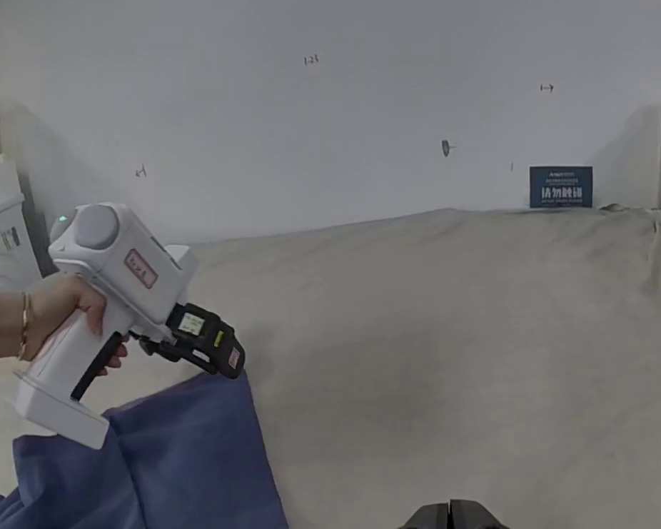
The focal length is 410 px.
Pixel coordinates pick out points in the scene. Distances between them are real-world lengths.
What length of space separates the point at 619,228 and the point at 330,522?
0.775 meters

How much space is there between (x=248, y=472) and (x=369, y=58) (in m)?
1.008

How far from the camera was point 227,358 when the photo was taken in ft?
1.329

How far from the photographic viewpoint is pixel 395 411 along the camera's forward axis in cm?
35.4

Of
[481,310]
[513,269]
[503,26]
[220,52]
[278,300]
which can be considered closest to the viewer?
[481,310]

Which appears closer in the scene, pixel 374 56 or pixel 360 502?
pixel 360 502

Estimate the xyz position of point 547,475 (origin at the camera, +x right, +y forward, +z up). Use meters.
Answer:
(0.153, 0.239, -0.156)

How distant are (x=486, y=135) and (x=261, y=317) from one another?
752mm

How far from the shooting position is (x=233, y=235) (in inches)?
50.84

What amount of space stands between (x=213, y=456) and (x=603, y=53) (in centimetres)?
117.8

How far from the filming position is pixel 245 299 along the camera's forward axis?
0.693m

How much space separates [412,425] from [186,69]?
4.043 ft

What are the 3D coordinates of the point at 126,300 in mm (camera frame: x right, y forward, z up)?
(-185, 345, -25)

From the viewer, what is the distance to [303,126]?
112.0 cm

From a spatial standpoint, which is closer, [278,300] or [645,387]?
[645,387]

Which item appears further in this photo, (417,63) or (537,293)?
(417,63)

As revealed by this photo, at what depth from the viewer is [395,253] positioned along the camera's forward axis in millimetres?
773

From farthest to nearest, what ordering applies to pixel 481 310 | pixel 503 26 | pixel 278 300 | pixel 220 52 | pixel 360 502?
pixel 220 52 > pixel 503 26 > pixel 278 300 > pixel 481 310 > pixel 360 502

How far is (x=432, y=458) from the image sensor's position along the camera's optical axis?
0.290 m

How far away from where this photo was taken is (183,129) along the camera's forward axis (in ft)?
4.016

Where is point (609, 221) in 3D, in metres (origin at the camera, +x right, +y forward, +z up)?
(0.596, 0.740, 0.116)

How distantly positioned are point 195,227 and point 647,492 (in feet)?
4.400

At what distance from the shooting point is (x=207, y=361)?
1.310 feet
